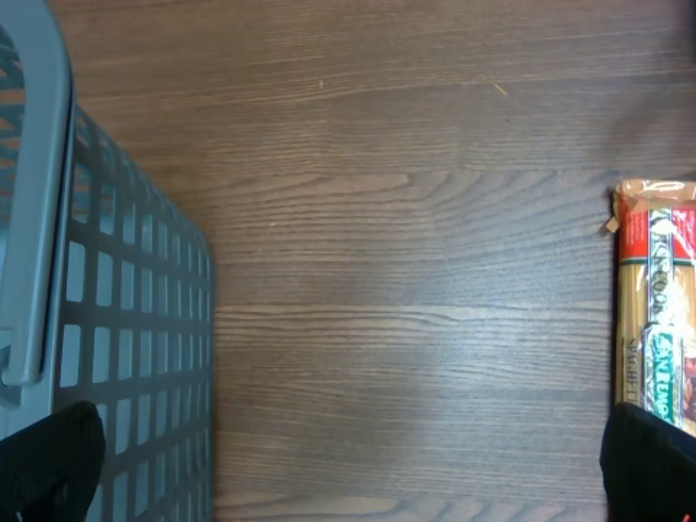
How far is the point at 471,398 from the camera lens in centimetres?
40.2

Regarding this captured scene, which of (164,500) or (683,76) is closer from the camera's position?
(164,500)

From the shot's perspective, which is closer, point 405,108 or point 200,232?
point 200,232

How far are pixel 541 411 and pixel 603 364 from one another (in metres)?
0.066

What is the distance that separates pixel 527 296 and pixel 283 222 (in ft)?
0.759

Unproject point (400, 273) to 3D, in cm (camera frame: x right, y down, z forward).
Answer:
(4.8, 1.1, 42.8)

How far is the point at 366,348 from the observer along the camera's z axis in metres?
0.420

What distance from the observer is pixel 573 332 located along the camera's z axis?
0.401 m

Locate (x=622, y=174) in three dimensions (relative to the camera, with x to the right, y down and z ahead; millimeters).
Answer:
(246, -78, 421)

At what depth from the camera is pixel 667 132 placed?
0.423 m

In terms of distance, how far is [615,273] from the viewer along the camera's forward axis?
40.6 centimetres

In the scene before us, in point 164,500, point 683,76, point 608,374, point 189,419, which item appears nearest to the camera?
point 164,500

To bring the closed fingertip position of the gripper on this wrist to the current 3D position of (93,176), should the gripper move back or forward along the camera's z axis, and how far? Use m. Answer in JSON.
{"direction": "forward", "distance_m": 0.127}

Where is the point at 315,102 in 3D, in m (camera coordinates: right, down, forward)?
(-0.033, -0.158, 0.469)

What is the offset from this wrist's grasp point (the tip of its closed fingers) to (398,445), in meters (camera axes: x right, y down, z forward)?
(0.044, 0.124, 0.307)

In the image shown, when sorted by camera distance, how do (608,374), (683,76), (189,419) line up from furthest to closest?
(683,76) → (608,374) → (189,419)

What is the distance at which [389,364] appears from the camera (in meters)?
0.415

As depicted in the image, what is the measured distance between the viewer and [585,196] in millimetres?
421

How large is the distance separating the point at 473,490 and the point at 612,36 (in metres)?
0.434

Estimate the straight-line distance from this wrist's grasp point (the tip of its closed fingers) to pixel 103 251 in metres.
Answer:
0.182

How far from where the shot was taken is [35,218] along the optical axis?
158 millimetres

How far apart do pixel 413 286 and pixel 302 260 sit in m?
0.106

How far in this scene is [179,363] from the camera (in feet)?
1.087

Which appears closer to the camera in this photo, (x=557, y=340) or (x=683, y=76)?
(x=557, y=340)

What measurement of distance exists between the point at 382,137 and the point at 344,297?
0.521 ft

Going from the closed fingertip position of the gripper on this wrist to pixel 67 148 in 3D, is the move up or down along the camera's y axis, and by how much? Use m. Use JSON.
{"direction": "up", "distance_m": 0.075}

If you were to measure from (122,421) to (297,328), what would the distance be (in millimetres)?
205
